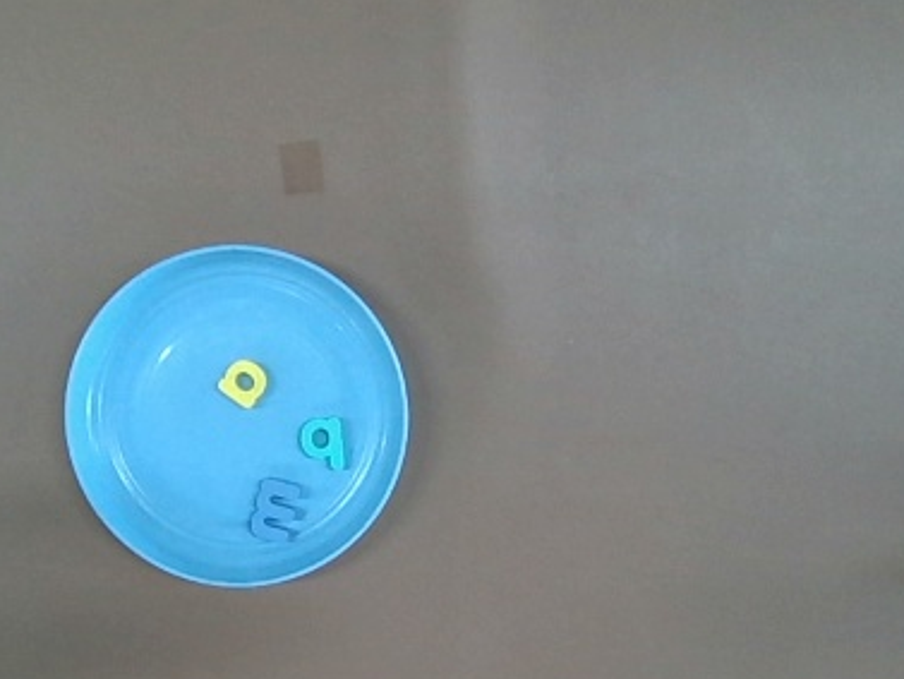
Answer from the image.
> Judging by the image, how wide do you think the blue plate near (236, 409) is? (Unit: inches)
Roughly 7.8 inches
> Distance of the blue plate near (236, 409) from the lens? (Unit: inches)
Roughly 21.8 inches
